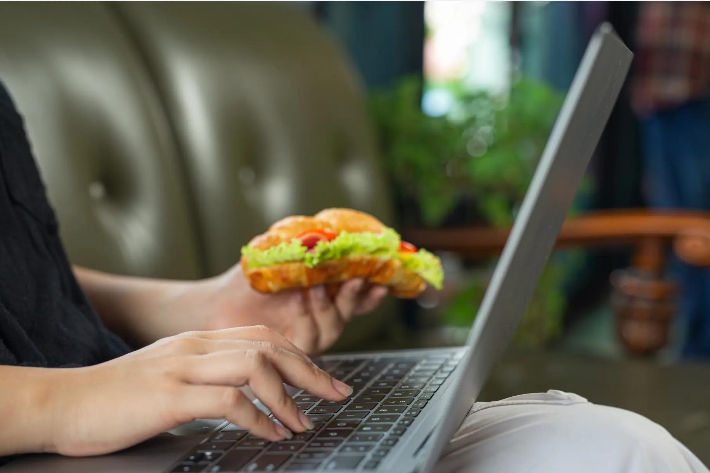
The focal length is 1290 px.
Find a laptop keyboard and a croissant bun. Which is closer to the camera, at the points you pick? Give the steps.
Laptop keyboard: at (336, 421), depth ≈ 63.1 cm
Croissant bun: at (334, 266), depth ≈ 83.8 cm
Compare the depths: 63.1 < 83.8
Closer to the camera: laptop keyboard
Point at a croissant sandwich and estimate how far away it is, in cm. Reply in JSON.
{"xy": [337, 255], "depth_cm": 83.4}
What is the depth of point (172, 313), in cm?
84.8
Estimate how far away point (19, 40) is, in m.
1.035
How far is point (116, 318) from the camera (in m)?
0.859
